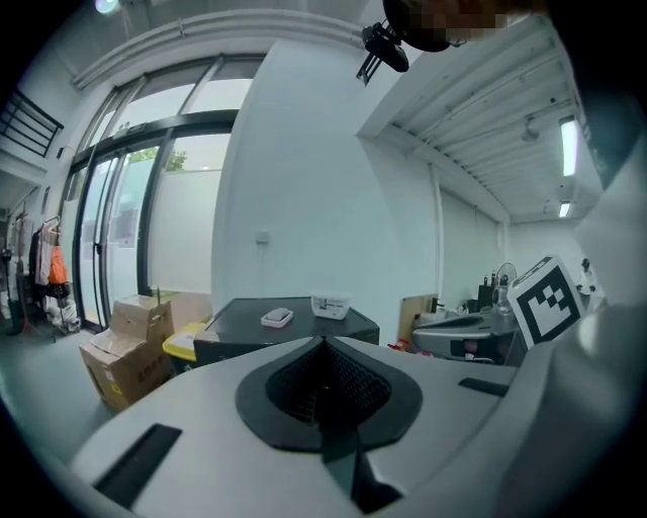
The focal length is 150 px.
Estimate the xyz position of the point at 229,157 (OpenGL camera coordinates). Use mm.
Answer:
(-794, 862, -1028)

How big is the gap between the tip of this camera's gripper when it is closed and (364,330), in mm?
421

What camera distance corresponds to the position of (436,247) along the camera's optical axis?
1.66 m

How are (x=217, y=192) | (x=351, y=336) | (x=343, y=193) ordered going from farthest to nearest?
(x=343, y=193), (x=217, y=192), (x=351, y=336)

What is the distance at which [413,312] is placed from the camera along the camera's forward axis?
1.50 metres

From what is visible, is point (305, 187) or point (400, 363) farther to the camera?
point (305, 187)

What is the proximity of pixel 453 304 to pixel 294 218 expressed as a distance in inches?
104.19

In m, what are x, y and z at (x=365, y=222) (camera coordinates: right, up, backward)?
(0.380, 0.341, -1.353)

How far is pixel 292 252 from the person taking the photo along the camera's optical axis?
1175 millimetres

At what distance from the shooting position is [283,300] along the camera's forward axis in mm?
822

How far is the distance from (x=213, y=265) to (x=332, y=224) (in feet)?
3.27

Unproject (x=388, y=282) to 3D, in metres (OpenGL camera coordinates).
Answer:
(0.635, -0.232, -1.424)

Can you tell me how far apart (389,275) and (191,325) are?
1.77 meters

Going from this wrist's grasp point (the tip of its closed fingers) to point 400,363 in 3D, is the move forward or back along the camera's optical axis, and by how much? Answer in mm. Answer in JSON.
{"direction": "back", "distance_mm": 43}

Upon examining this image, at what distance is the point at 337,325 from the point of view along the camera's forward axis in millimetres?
512

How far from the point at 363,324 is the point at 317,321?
169 millimetres

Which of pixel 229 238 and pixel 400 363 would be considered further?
pixel 229 238

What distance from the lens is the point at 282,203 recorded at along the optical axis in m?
1.16

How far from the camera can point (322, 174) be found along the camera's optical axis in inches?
49.06

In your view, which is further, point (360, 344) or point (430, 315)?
point (430, 315)

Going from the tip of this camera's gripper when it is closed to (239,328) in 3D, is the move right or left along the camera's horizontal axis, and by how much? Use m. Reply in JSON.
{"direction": "left", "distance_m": 0.291}

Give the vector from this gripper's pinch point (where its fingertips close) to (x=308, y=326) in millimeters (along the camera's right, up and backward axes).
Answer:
(-61, -178, -390)

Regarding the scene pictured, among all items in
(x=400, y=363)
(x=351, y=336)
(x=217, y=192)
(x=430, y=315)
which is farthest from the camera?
(x=430, y=315)

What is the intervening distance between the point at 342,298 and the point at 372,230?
1.00 m

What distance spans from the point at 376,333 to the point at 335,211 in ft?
3.39

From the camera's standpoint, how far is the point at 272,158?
1.13 m

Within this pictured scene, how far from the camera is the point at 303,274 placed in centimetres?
119.8
